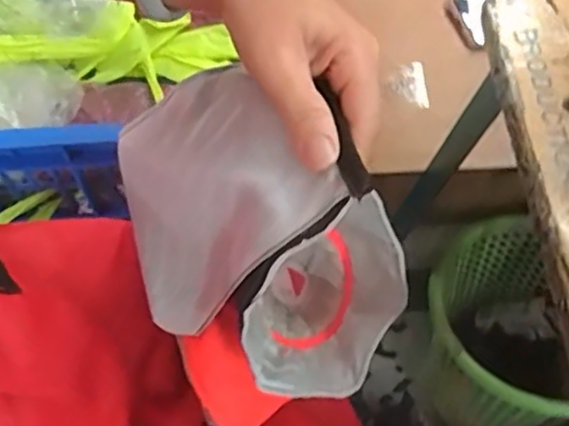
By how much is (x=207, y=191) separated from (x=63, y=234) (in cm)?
33.8

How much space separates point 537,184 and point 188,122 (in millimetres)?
210

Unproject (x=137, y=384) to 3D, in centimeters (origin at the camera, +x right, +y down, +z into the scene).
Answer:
(-12.5, 14.6, 56.5)

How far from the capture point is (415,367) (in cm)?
104.9

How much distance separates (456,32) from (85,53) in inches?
18.57

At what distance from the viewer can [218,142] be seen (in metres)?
0.352

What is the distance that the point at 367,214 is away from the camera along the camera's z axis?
48.0cm

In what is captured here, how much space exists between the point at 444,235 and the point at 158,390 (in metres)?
0.513

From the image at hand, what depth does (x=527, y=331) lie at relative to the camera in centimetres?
97.3

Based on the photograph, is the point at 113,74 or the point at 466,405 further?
the point at 466,405

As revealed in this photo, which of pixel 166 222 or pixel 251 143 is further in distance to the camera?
pixel 166 222

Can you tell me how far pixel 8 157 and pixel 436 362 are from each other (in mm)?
683

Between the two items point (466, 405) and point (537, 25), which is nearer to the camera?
point (537, 25)

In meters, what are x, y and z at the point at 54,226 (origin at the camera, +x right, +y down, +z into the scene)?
(-0.224, 0.013, 0.645)

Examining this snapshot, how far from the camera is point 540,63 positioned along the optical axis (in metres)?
0.440

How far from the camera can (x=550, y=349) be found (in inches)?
38.14

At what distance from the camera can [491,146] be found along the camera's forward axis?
2.181ft

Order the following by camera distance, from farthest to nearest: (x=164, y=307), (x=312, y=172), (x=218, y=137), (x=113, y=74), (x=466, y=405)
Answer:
(x=466, y=405), (x=113, y=74), (x=164, y=307), (x=218, y=137), (x=312, y=172)

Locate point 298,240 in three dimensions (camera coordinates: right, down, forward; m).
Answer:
(0.007, 0.014, 0.327)

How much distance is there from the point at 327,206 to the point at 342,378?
21.2 centimetres

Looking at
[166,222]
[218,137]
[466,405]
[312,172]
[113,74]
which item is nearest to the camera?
[312,172]

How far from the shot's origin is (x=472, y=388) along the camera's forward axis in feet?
3.239

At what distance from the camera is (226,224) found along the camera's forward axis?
35.2cm
